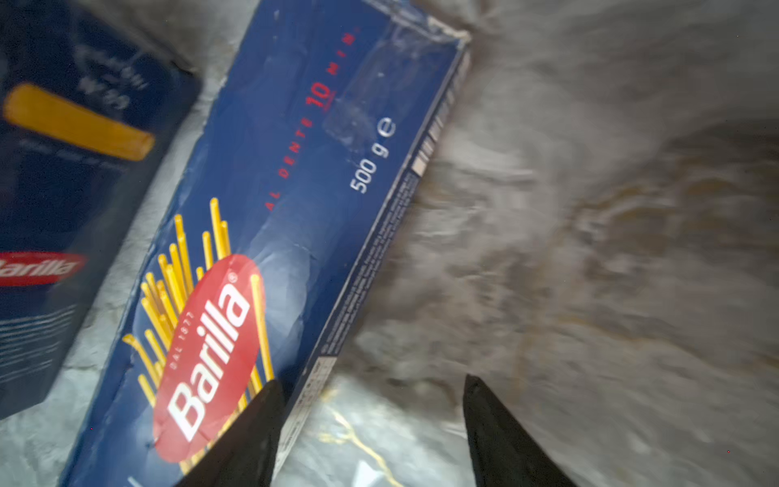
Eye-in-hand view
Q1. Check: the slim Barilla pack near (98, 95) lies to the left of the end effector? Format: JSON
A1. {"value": true}

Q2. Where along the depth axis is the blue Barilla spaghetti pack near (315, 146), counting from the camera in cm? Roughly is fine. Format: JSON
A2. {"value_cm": 10}

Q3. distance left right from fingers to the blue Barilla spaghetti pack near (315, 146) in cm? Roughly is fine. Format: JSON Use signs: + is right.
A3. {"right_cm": -2}

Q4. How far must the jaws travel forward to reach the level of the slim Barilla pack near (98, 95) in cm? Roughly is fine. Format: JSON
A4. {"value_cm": 5}

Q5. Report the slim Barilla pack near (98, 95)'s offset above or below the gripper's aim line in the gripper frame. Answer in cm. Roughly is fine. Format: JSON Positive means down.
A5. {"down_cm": -9}

